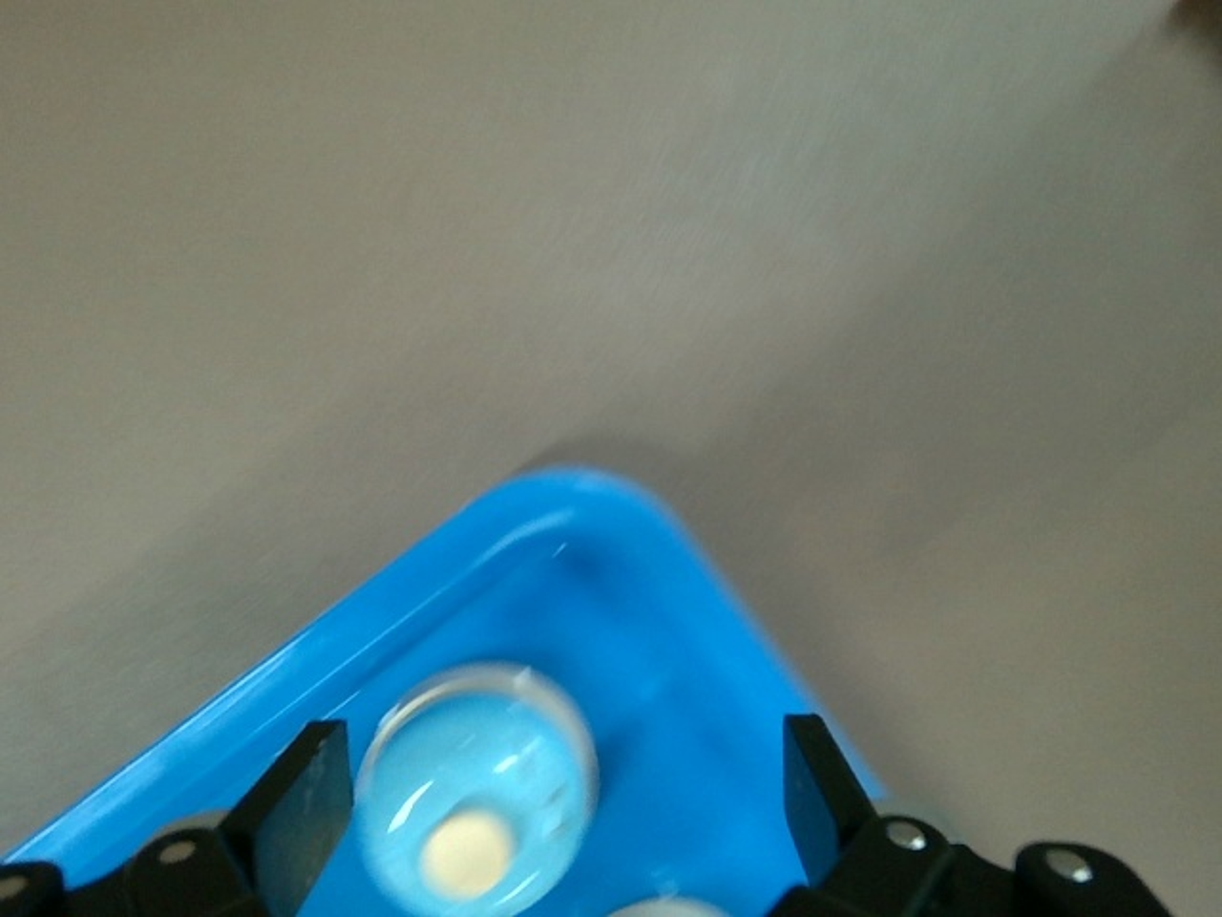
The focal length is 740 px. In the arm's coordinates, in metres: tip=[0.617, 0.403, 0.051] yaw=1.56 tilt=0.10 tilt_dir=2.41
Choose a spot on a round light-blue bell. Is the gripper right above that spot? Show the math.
Round light-blue bell: pixel (480, 784)
Going straight down, the gripper lands at: (564, 655)
Error right in the image ~ -0.023 m
Error up in the image ~ -0.023 m
Image right, in the arm's axes = (cos(yaw), sin(yaw)) = (cos(1.56), sin(1.56)) = (0.011, 1.000)
Image up, in the arm's axes = (-sin(yaw), cos(yaw)) = (-1.000, 0.011)
Move = error right * image right + error up * image up = -0.023 * (0.011, 1.000) + (-0.023) * (-1.000, 0.011) = (0.023, -0.023) m
New position = tip + move = (0.617, 0.403) + (0.023, -0.023) = (0.640, 0.380) m
Length of the move = sqrt(0.023**2 + (-0.023)**2) = 0.033 m
Lined up (within 0.02 m)? 0.033 >= 0.02, so no
